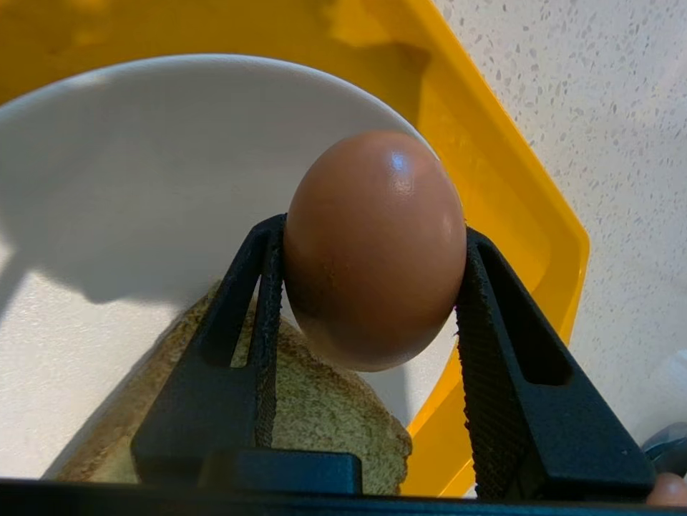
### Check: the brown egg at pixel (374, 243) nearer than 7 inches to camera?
Yes.

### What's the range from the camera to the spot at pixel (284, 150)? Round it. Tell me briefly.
5 inches or so.

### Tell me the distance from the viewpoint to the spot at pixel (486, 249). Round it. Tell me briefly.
Somewhere near 4 inches.

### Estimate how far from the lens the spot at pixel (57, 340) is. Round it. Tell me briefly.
Close to 5 inches.

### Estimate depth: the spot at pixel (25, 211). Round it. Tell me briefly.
Roughly 4 inches from the viewpoint.

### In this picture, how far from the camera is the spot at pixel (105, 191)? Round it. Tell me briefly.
The spot at pixel (105, 191) sits about 4 inches away.

